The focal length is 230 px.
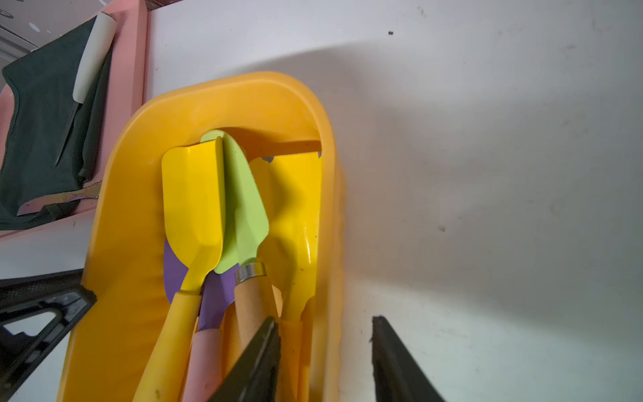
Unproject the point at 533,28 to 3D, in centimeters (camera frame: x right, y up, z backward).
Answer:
(12.9, 9.7, -13.7)

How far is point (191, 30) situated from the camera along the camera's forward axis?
250 mm

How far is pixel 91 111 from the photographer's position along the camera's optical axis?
0.28 meters

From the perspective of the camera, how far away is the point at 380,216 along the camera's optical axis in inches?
5.79

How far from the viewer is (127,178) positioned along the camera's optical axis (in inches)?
5.81

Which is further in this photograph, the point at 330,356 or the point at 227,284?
the point at 227,284

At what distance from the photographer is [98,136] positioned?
0.27 metres

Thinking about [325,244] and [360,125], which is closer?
[325,244]

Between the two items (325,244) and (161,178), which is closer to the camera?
(325,244)

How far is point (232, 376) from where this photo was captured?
0.06m

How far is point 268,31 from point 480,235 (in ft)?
0.76

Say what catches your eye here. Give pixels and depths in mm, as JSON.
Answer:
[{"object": "yellow shovel", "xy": [191, 195], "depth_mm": 143}]

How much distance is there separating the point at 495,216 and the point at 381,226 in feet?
0.21

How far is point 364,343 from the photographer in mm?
137

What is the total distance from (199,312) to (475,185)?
6.93 inches

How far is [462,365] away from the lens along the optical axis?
0.12m

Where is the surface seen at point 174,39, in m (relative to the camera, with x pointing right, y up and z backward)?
(-0.168, 0.171, -0.257)

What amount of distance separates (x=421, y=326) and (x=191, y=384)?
12.4 centimetres
